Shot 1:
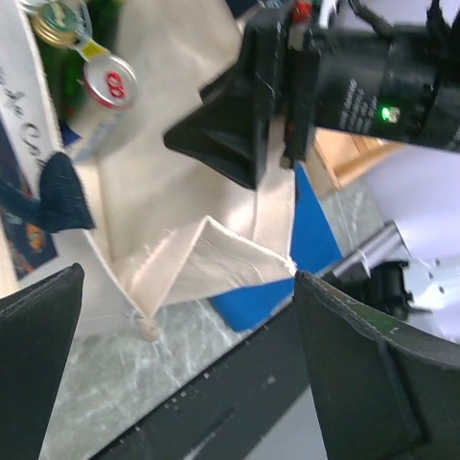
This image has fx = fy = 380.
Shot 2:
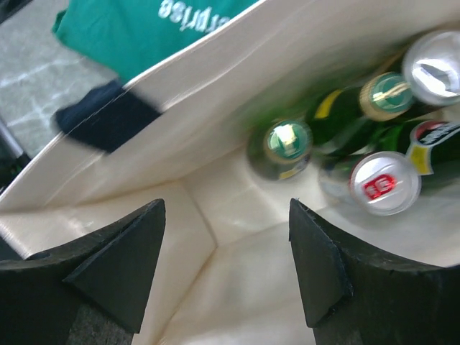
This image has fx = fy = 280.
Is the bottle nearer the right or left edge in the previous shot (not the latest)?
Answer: left
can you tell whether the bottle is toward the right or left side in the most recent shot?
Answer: right
